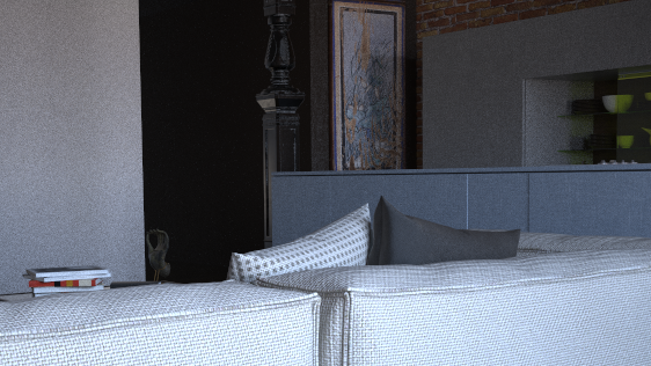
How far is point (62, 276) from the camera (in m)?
3.73
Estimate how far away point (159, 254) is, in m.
3.98
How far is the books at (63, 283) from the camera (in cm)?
372.3
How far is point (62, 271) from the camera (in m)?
3.73
